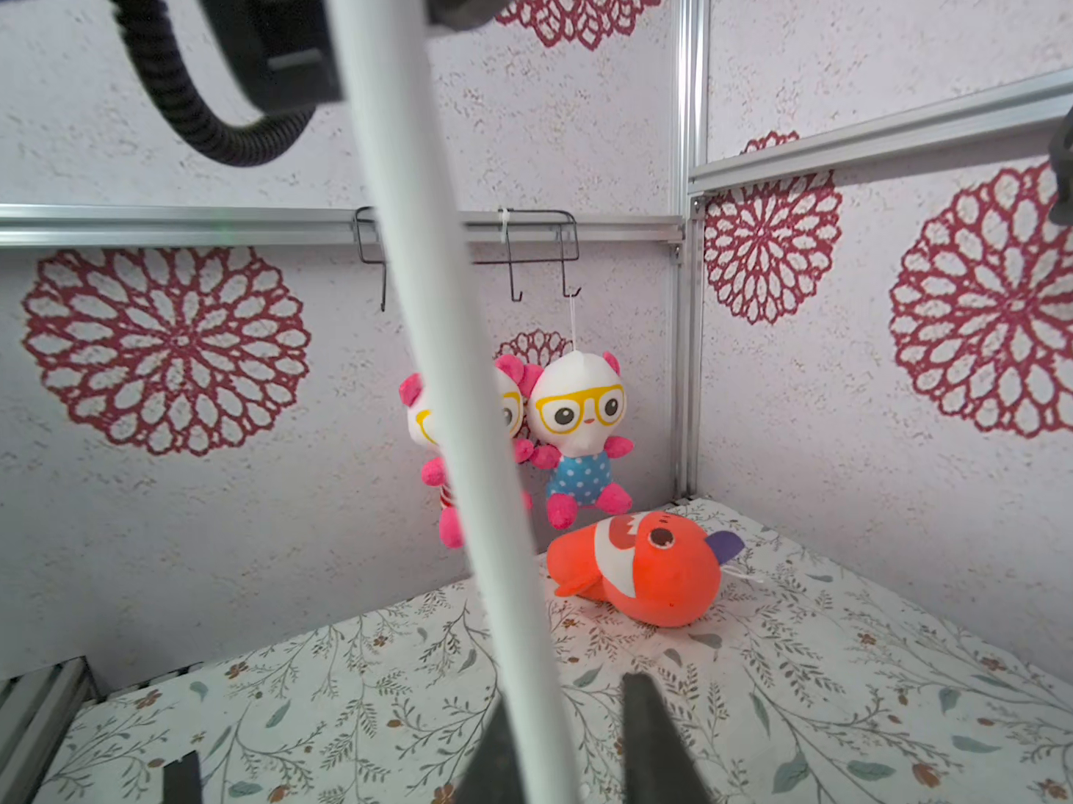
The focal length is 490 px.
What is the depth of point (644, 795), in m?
0.069
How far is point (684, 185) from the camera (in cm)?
67.7
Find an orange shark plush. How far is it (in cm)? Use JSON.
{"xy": [642, 562], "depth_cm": 43.3}
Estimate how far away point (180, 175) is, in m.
0.435
